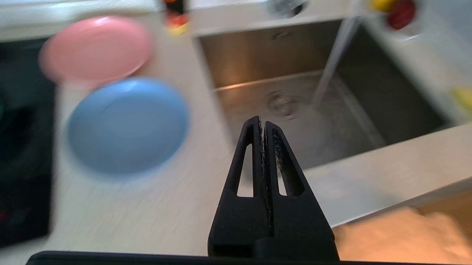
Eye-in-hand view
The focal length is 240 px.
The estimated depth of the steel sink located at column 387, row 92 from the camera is 25.7 in.
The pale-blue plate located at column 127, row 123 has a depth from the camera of 17.3 in.
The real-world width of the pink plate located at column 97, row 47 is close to 8.9 in.
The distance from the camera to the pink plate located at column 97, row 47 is 20.4 in.
